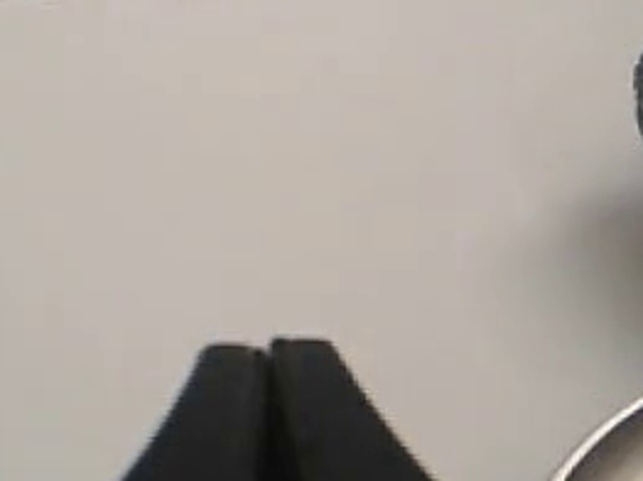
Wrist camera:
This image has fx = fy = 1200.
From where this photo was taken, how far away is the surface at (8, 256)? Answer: 460 millimeters.
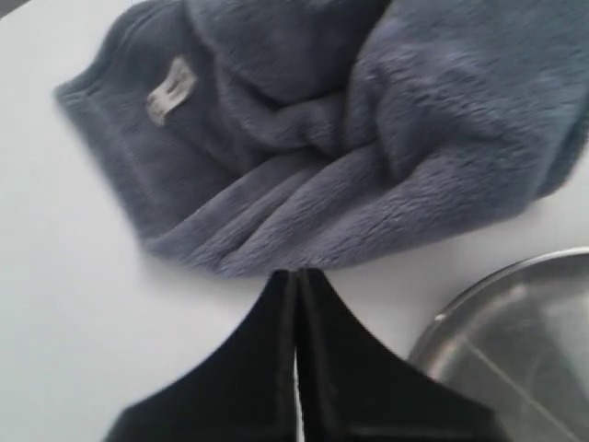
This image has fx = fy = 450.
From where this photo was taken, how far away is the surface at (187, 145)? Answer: 323 millimeters.
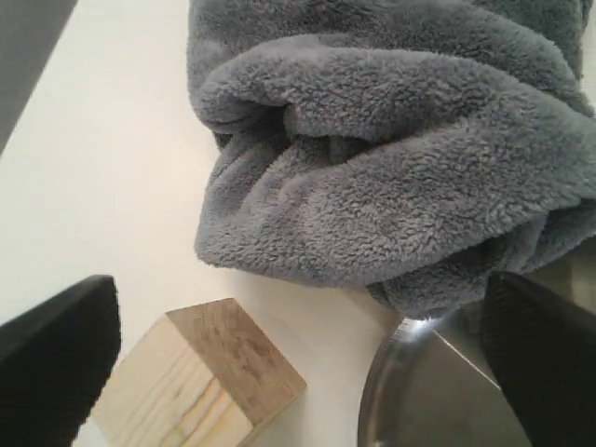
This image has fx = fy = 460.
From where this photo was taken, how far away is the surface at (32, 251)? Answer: 402 millimeters.
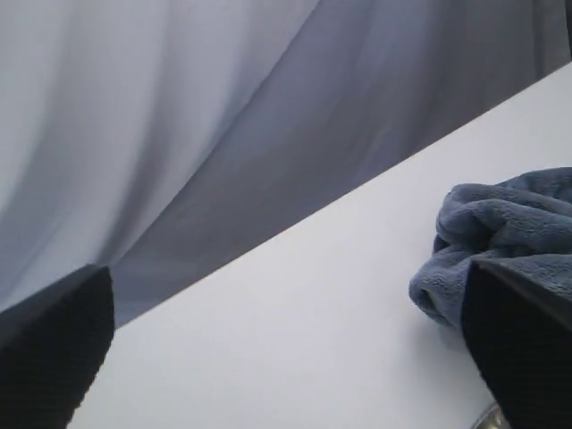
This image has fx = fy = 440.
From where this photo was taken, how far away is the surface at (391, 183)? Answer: 674 millimeters.
